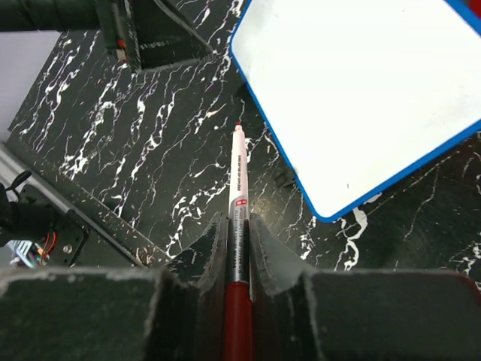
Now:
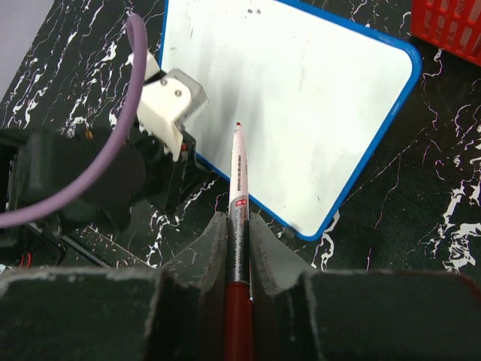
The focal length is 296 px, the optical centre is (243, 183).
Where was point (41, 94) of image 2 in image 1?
[73, 76]
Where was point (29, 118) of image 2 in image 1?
[60, 99]
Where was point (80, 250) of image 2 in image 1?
[103, 233]
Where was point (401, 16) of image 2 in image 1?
hidden
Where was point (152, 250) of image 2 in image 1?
[173, 241]
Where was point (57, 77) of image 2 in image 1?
[89, 60]
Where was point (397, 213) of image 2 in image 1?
[429, 227]
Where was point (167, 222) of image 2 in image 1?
[189, 214]
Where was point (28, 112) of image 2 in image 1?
[59, 93]
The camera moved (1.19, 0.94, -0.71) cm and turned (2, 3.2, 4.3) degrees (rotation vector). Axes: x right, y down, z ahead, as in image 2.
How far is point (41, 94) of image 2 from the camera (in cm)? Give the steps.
Match in image 1: (73, 76)
Lens distortion: small
Corrected for the turn = (73, 76) rotated by (-2, -3.2, -4.3) degrees = (45, 98)
Disparity in x = 45 - 41 = 4 px, too small to triangulate
Estimated depth: about 58.3 cm
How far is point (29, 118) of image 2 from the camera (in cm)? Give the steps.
Match in image 1: (60, 99)
Lens distortion: small
Corrected for the turn = (60, 99) rotated by (-2, -3.2, -4.3) degrees = (32, 122)
Disparity in y = 122 - 118 = 4 px, too small to triangulate
Estimated depth: about 57.9 cm
